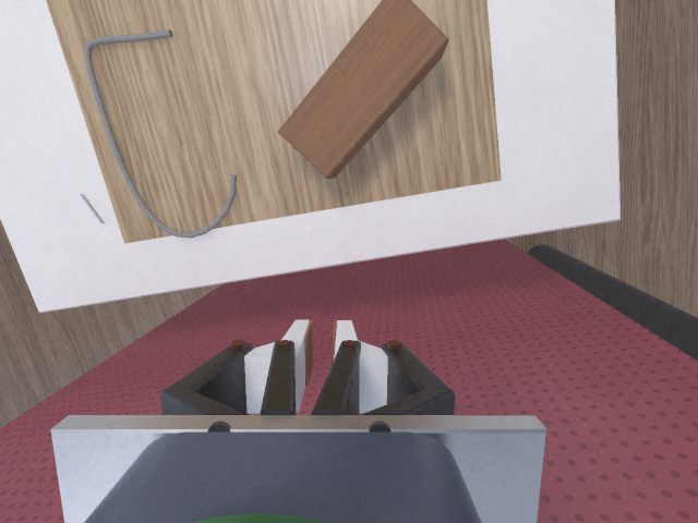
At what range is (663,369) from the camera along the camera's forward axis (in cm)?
25.2

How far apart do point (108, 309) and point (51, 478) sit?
1.24 metres

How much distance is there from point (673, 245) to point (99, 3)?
1349 mm

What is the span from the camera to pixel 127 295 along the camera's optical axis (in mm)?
380

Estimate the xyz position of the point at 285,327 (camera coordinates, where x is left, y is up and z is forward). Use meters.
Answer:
(0.085, -0.088, 0.475)

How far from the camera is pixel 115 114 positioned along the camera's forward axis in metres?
0.33

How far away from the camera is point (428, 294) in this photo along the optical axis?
490 millimetres

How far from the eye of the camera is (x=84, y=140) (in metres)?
0.34

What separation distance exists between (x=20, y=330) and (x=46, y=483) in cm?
155.1

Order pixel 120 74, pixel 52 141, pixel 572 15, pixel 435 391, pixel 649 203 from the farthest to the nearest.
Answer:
pixel 649 203, pixel 52 141, pixel 120 74, pixel 572 15, pixel 435 391

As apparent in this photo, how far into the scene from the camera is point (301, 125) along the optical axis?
0.27 m

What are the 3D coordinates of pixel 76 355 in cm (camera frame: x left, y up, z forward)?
(106.0, -36.8, 138.2)

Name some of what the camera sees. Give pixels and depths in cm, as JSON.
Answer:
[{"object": "block", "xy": [364, 85], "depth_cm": 25.8}]

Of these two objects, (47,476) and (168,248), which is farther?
(168,248)

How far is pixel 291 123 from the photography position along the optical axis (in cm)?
27.1

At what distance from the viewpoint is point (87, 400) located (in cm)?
38.0

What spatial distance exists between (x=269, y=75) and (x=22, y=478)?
0.38 meters

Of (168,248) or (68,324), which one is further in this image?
(68,324)
